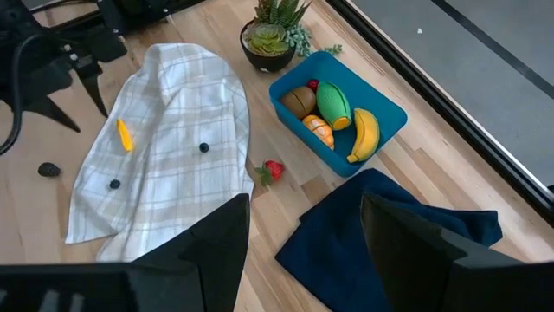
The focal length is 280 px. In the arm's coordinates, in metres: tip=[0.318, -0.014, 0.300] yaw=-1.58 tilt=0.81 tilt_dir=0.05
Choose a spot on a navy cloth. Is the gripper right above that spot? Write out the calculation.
Navy cloth: at (324, 255)
Spot straight below the gripper: (304, 267)
Error right in the picture ≈ 0.029 m
Error up in the picture ≈ 0.016 m
Picture right, in the arm's axes = (cos(yaw), sin(yaw)) = (cos(-1.58), sin(-1.58)) = (-0.009, -1.000)
Picture up, in the arm's axes = (-sin(yaw), cos(yaw)) = (1.000, -0.009)
Move = error right * picture right + error up * picture up = 0.029 * (-0.009, -1.000) + 0.016 * (1.000, -0.009) = (0.016, -0.029) m
Goal = tip + move = (0.318, -0.014) + (0.016, -0.029) = (0.334, -0.043) m
Length of the move = sqrt(0.016^2 + (-0.029)^2) = 0.033 m
Lined up (within 0.02 m)? 0.033 >= 0.02, so no
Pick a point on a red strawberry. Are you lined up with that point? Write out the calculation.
Red strawberry: at (312, 83)
Spot straight below the gripper: (304, 267)
Error right in the picture ≈ 0.023 m
Error up in the picture ≈ 0.296 m
Picture right, in the arm's axes = (cos(yaw), sin(yaw)) = (cos(-1.58), sin(-1.58)) = (-0.009, -1.000)
Picture up, in the arm's axes = (-sin(yaw), cos(yaw)) = (1.000, -0.009)
Move = error right * picture right + error up * picture up = 0.023 * (-0.009, -1.000) + 0.296 * (1.000, -0.009) = (0.296, -0.026) m
Goal = tip + move = (0.318, -0.014) + (0.296, -0.026) = (0.614, -0.040) m
Length of the move = sqrt(0.296^2 + (-0.026)^2) = 0.297 m
Lined up (within 0.02 m)? 0.297 >= 0.02, so no
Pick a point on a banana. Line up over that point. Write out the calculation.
Banana: at (366, 143)
Spot straight below the gripper: (304, 267)
Error right in the picture ≈ 0.100 m
Error up in the picture ≈ 0.175 m
Picture right, in the arm's axes = (cos(yaw), sin(yaw)) = (cos(-1.58), sin(-1.58)) = (-0.009, -1.000)
Picture up, in the arm's axes = (-sin(yaw), cos(yaw)) = (1.000, -0.009)
Move = error right * picture right + error up * picture up = 0.100 * (-0.009, -1.000) + 0.175 * (1.000, -0.009) = (0.174, -0.102) m
Goal = tip + move = (0.318, -0.014) + (0.174, -0.102) = (0.492, -0.116) m
Length of the move = sqrt(0.174^2 + (-0.102)^2) = 0.202 m
Lined up to begin with (within 0.02 m)? 0.202 >= 0.02, so no
